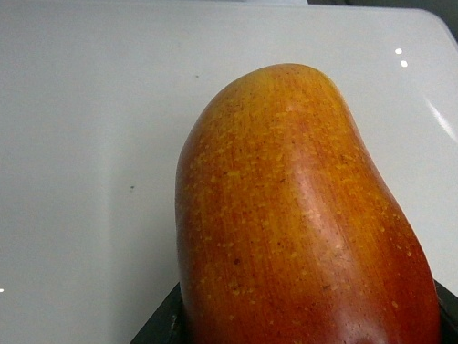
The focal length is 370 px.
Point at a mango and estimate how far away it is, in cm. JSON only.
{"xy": [303, 257], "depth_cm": 6.5}
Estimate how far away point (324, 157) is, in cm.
7.4
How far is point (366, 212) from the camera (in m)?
0.073
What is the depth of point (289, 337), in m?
0.063
